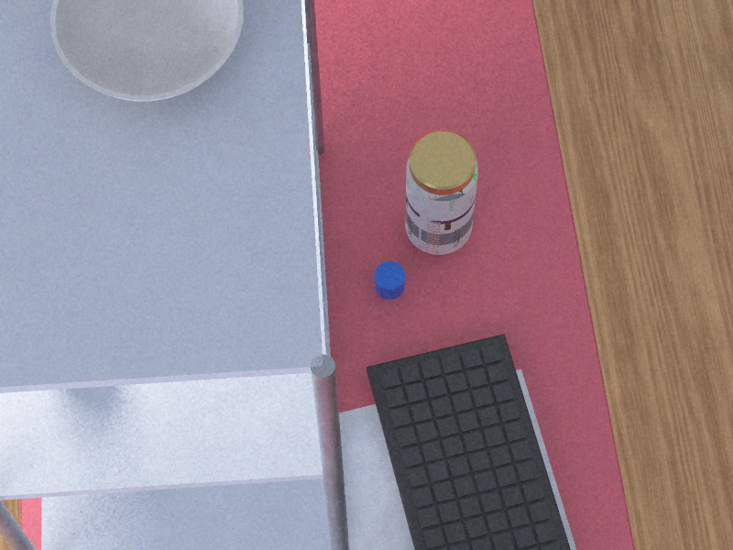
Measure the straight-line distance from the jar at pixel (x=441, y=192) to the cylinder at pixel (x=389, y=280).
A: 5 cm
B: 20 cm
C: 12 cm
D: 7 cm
C
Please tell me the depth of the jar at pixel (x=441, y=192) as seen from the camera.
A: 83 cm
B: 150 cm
B
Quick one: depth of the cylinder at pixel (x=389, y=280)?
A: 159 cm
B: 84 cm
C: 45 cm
A
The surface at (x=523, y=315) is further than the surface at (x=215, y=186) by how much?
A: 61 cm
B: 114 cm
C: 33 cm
A
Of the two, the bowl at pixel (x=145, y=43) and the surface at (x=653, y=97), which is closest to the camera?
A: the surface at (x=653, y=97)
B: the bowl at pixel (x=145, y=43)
B
